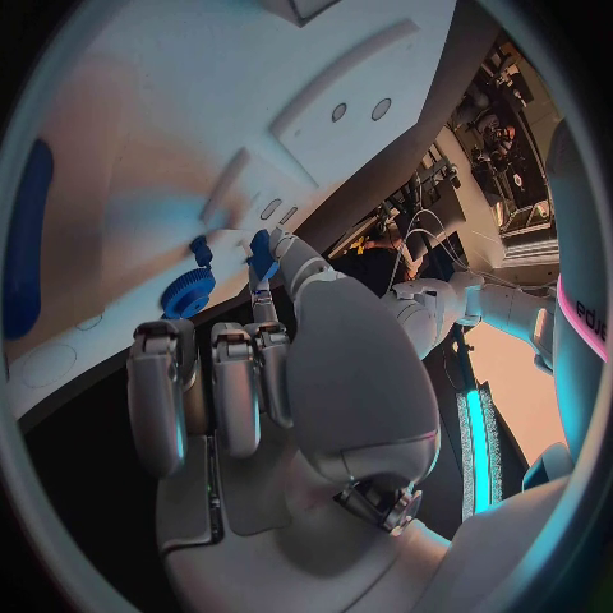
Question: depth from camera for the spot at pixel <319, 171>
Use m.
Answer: 0.141m

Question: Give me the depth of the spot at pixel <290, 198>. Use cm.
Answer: 15.4cm

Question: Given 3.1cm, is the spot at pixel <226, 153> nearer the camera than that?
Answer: No

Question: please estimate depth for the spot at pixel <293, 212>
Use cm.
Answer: 18.2cm

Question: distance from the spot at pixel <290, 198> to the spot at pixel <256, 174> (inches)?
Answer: 2.4in

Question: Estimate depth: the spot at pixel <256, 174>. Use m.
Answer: 0.097m

